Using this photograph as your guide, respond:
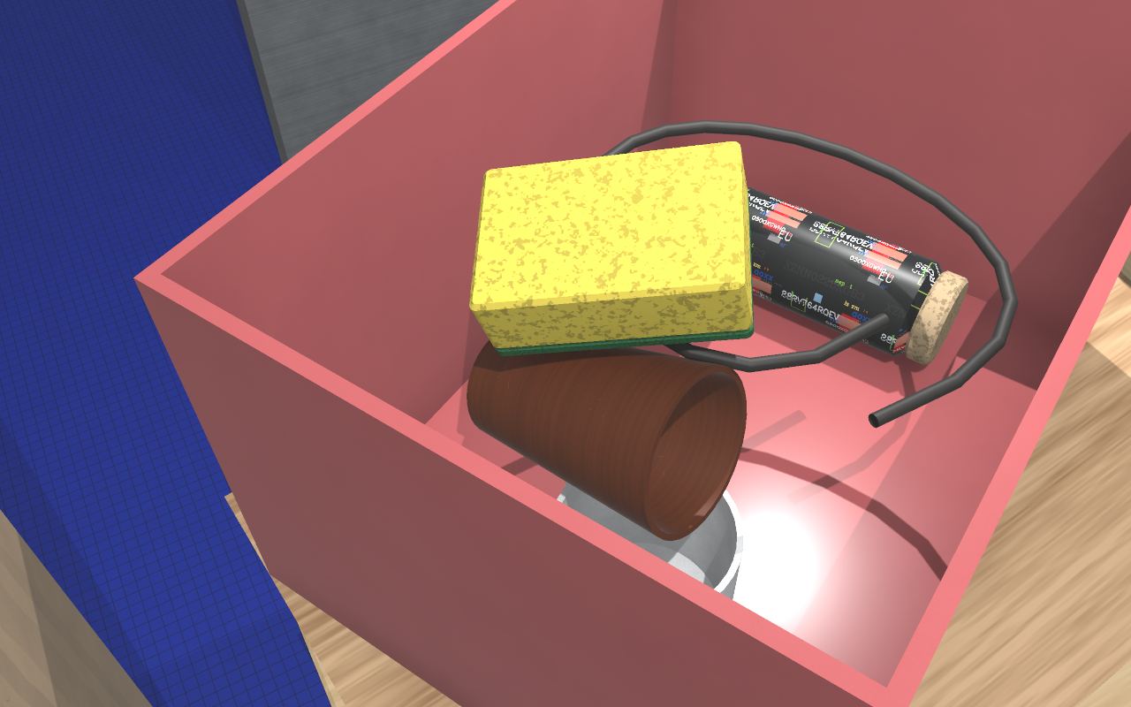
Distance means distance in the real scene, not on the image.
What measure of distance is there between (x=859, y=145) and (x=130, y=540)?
1236 millimetres

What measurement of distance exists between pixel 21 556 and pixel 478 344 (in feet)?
1.446

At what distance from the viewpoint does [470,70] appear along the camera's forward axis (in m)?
0.506

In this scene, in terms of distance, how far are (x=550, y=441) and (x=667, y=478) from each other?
0.063 m

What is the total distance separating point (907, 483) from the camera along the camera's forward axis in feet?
1.919

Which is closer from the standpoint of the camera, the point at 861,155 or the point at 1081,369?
the point at 861,155

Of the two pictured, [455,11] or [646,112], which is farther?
[455,11]

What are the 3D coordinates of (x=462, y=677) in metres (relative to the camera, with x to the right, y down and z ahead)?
(-0.046, 0.146, 0.478)

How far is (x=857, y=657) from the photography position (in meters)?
0.519

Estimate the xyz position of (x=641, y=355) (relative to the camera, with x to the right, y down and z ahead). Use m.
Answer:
(0.032, 0.001, 0.451)

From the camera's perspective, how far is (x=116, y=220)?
196.0 cm

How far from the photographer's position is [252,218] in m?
0.423

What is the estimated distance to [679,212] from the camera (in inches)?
16.50

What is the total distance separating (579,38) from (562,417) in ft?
0.785

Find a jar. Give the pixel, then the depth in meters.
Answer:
(851, 278), 0.615 meters

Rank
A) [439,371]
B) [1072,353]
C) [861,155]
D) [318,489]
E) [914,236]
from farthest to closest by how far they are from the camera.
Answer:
[914,236], [439,371], [861,155], [318,489], [1072,353]

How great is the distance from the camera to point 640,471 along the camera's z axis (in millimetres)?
418

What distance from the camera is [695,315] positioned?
41.6 cm
